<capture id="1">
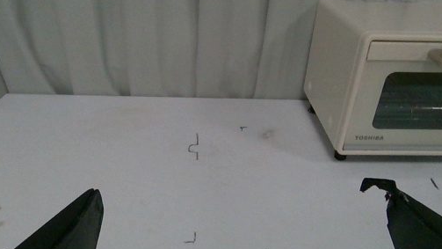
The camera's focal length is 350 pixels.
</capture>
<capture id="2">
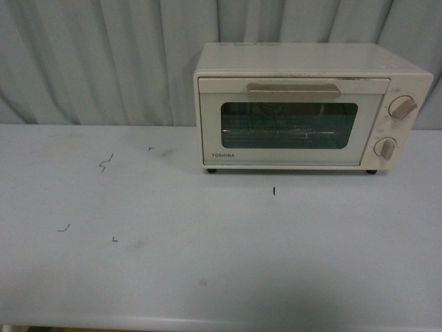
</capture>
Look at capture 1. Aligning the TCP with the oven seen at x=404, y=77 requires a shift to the right.
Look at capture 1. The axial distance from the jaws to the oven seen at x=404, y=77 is 34 cm.
